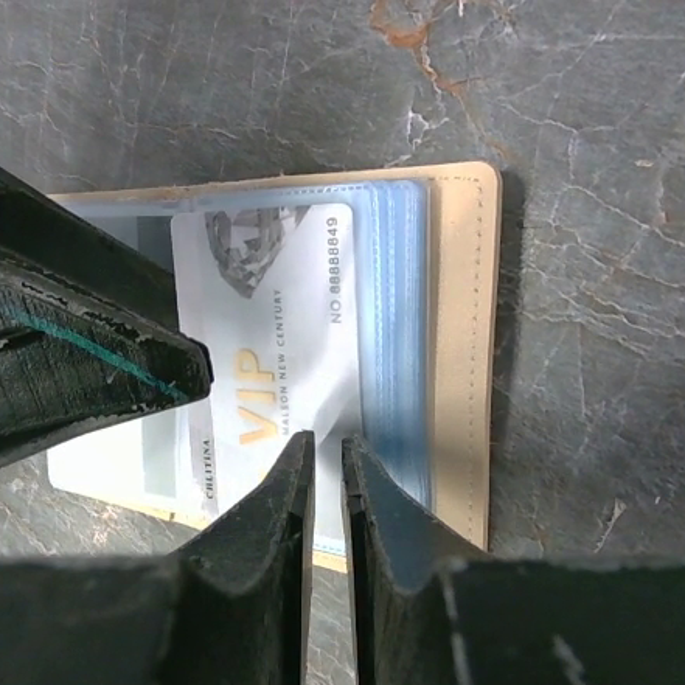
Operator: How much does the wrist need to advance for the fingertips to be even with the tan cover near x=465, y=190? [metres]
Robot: 0.032m.
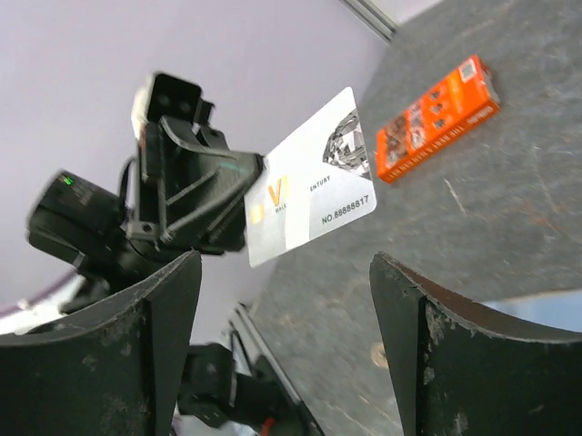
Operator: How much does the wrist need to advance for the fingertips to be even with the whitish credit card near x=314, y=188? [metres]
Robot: 0.025m.
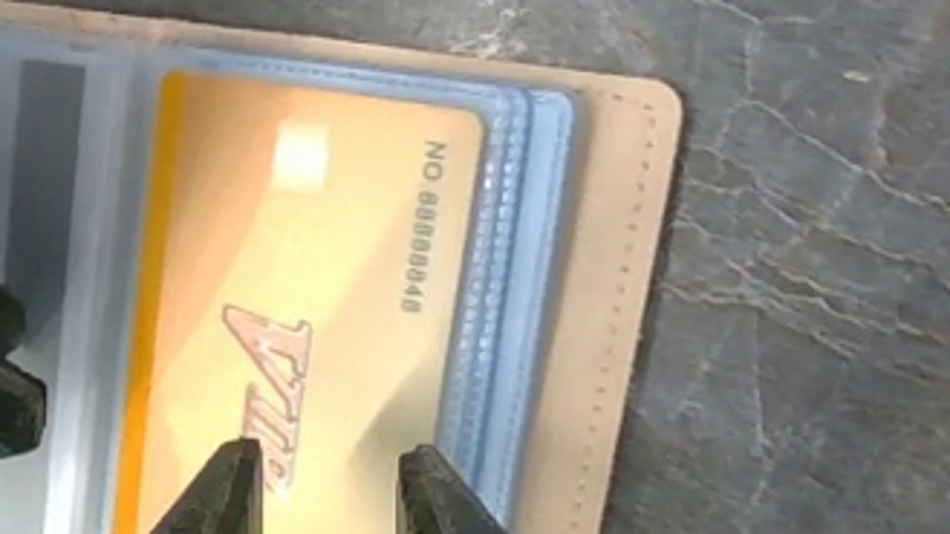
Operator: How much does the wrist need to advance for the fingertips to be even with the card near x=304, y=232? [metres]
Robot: 0.040m.
